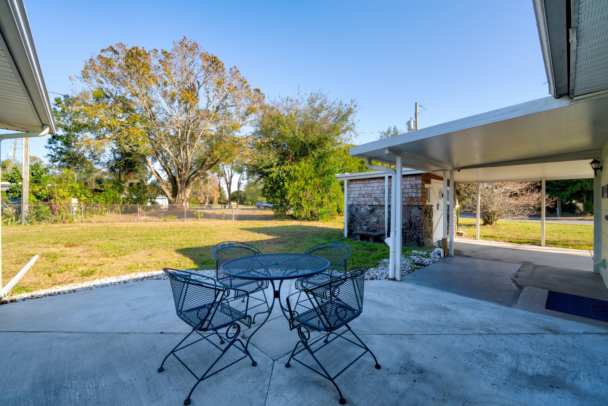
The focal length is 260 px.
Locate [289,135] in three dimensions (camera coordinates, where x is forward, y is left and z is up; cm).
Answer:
(1516, 84, 392)

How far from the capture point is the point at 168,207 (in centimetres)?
1496

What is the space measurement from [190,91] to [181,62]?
66.5 inches

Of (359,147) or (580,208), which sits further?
(580,208)

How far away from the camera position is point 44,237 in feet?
25.9

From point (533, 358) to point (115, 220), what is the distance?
50.7ft

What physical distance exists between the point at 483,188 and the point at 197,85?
1764cm

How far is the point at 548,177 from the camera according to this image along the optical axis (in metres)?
8.09

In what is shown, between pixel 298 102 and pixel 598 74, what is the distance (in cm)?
1610

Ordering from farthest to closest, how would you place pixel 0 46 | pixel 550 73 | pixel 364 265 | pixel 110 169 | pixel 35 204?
pixel 110 169 > pixel 35 204 > pixel 364 265 > pixel 550 73 > pixel 0 46

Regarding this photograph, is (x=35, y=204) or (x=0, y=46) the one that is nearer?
(x=0, y=46)

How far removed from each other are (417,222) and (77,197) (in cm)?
1577

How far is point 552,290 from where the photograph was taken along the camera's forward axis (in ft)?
12.6

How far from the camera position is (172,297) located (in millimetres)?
3566

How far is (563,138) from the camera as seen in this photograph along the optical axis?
364 cm

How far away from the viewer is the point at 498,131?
3.12 m

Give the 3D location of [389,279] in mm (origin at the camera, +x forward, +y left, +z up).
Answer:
(4379, -1428, -1290)

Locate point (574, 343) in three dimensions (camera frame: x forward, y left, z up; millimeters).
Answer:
(2393, -2479, -1283)

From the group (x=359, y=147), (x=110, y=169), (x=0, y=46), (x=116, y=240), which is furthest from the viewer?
(x=110, y=169)

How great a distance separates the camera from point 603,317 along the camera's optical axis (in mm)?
2934

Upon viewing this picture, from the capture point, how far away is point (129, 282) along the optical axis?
4215 mm

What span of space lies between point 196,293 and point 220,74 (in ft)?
60.0

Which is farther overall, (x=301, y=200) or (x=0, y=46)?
(x=301, y=200)
